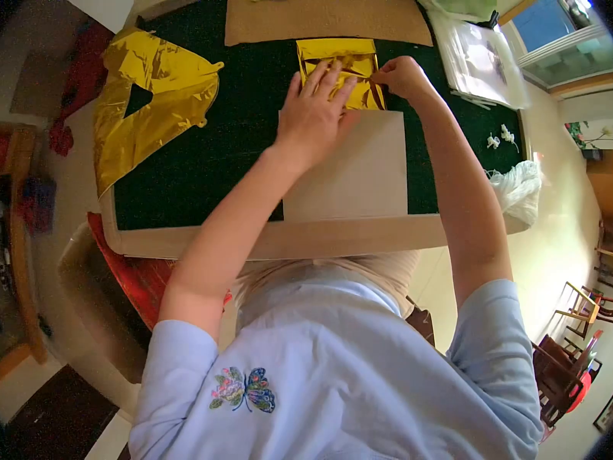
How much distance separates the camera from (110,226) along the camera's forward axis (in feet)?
1.053

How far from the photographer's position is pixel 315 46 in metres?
0.283

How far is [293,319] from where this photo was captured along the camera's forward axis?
0.954ft

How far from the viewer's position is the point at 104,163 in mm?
302

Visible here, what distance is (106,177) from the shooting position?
307 millimetres

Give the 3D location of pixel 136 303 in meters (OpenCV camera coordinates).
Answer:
(-0.332, 0.144, 0.356)

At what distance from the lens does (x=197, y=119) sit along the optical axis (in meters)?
0.309

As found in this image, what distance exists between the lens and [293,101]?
0.863 ft

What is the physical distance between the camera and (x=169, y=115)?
0.995ft

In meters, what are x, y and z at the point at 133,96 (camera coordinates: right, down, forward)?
(-0.315, -0.241, 0.288)

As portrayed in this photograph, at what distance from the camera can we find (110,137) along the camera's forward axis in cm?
29.5
